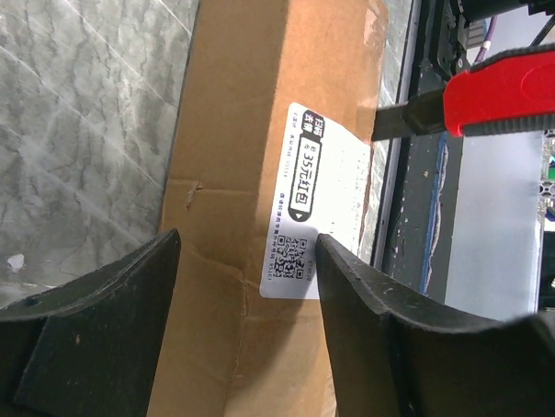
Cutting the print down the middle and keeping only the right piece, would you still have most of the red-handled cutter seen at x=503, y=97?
yes
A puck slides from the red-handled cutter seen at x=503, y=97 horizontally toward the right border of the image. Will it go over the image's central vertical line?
no
